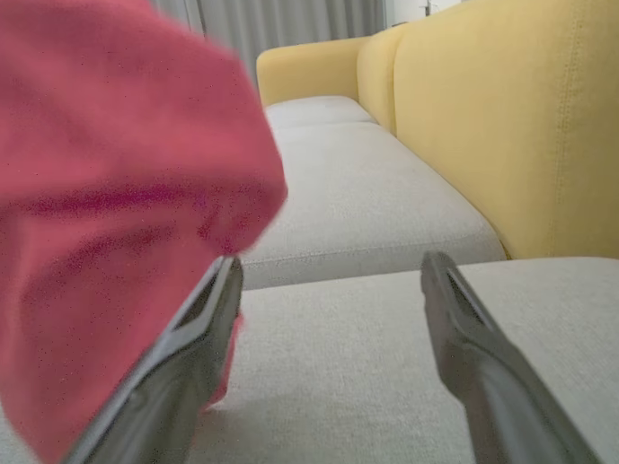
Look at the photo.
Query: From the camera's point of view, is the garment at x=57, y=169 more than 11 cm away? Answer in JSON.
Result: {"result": true}
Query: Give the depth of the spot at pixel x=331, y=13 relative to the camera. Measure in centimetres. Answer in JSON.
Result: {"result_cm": 344.6}
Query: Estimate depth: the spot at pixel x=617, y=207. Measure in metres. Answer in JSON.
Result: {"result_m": 0.535}
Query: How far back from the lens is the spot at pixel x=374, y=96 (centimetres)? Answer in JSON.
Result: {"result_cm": 191.3}
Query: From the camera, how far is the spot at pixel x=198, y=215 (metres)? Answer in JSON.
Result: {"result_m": 0.204}
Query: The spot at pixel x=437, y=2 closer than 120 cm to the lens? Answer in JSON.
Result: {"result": false}
